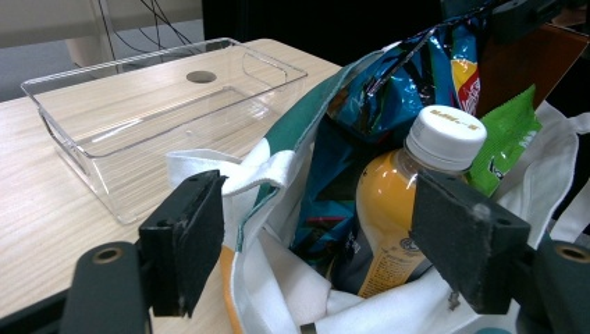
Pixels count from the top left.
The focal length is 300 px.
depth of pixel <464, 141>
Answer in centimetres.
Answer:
12 cm
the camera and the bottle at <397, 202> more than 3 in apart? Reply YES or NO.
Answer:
YES
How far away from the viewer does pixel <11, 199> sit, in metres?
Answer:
0.27 m
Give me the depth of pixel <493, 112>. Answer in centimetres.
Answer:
19 cm
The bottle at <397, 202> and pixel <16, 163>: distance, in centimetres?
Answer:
37 cm
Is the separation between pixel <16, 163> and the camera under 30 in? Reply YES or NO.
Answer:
YES
